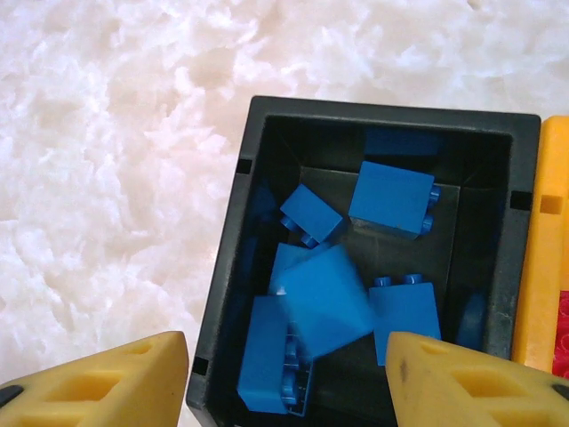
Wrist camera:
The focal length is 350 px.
**Coming at the blue brick located at (x=392, y=199) from the side opposite the gripper: is that from the right or left in the image?**
right

**For a person standing where the camera is and facing the same way, which hand, left or right, is farther from the black bin located at (x=481, y=156)?**
left

**If I pad the canvas so the black bin located at (x=481, y=156) ends up centred, which side needs the extra padding, right or left?**
right

